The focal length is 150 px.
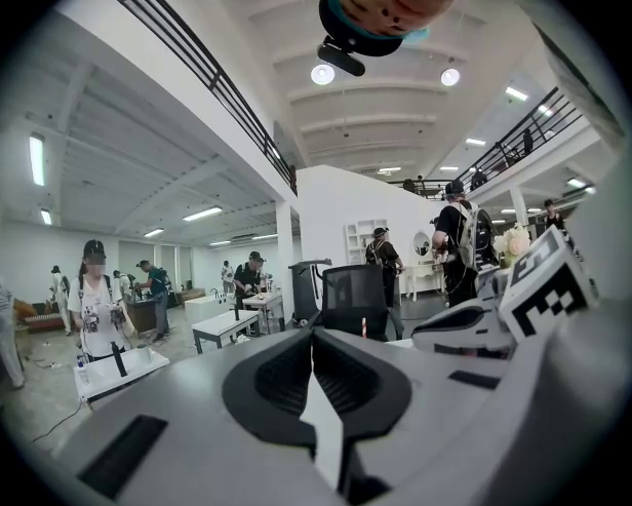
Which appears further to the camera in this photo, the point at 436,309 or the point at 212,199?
the point at 212,199

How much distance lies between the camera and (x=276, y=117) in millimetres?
3440

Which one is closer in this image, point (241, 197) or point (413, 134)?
point (241, 197)

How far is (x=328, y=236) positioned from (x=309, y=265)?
1516 mm

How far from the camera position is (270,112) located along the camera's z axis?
322.1cm

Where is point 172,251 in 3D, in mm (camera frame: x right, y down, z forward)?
(-6405, -37, 5451)

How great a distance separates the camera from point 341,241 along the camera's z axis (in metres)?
3.839

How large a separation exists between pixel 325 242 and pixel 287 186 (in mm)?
1669

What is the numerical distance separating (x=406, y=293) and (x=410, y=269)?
64.6 centimetres

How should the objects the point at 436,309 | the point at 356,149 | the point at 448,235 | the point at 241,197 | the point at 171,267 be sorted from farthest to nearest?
the point at 356,149
the point at 171,267
the point at 241,197
the point at 436,309
the point at 448,235

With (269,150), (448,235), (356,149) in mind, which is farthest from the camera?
(356,149)

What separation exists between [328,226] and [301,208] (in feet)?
3.099

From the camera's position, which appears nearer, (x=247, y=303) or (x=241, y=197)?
(x=247, y=303)

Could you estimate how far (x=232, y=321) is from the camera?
1.524 m

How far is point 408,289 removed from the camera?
11.493 feet

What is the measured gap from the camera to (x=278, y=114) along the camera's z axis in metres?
3.350

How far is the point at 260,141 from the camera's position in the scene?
2.489 m

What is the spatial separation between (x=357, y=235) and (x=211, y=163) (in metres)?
3.256

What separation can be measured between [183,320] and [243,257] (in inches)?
148.32

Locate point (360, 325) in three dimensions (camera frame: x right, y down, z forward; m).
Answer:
(0.345, 0.561, 1.110)

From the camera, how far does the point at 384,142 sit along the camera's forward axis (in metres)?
6.333

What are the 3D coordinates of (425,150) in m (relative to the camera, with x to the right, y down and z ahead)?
(5.940, -5.534, 6.496)

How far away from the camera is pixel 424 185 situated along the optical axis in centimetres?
512.1
